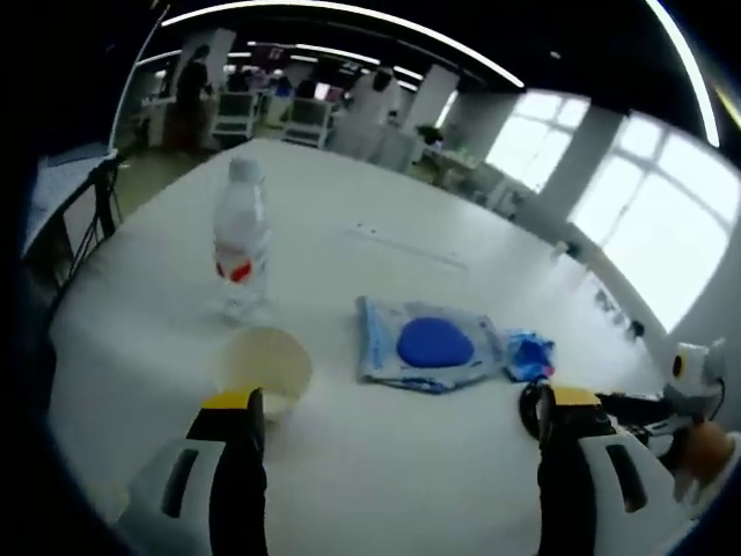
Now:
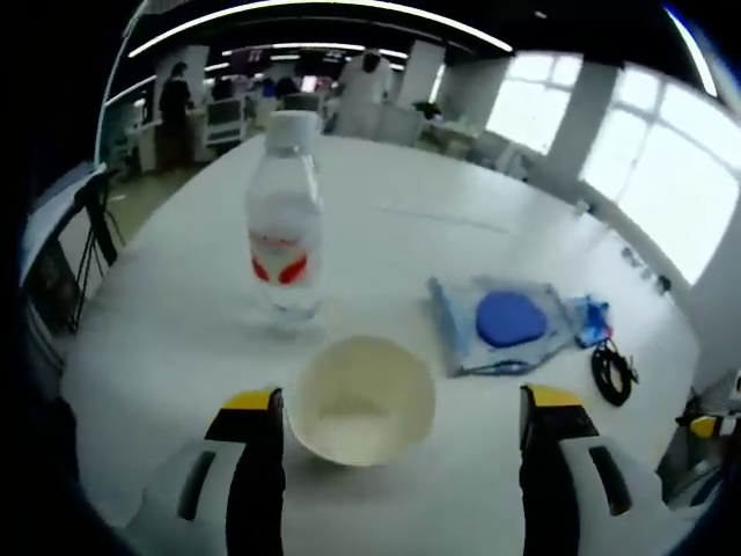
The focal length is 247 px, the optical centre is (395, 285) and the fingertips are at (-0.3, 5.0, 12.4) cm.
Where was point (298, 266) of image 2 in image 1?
[244, 270]
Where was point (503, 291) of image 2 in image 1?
[433, 318]
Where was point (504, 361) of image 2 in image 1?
[414, 379]
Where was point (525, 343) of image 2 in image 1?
[443, 367]
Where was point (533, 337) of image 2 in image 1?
[453, 363]
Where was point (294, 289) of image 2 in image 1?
[241, 287]
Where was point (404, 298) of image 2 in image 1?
[340, 311]
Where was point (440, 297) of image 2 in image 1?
[365, 313]
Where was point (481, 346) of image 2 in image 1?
[395, 362]
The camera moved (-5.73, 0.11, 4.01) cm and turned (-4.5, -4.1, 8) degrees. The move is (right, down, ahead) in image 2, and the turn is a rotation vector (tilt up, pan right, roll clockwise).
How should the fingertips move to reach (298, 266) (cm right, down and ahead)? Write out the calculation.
In image 1: (244, 270)
Lens distortion: too large to triangulate
Depth ≈ 15.6 cm
Right of the camera ≈ -6.5 cm
Down from the camera ≈ -1.2 cm
From the fingertips = (right, down, depth) − fingertips = (-6.5, -1.2, 15.6) − (-0.3, 5.0, 12.4) = (-6.2, -6.2, 3.2) cm
Would closing now pinch that exact spot? no
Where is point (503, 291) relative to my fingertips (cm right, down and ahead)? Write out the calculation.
In image 1: (433, 318)
Lens distortion: too large to triangulate
Depth ≈ 29.8 cm
Right of the camera ≈ 13.9 cm
Down from the camera ≈ 0.8 cm
From the fingertips = (right, down, depth) − fingertips = (13.9, 0.8, 29.8) − (-0.3, 5.0, 12.4) = (14.2, -4.2, 17.4) cm
Would closing now pinch that exact spot? no
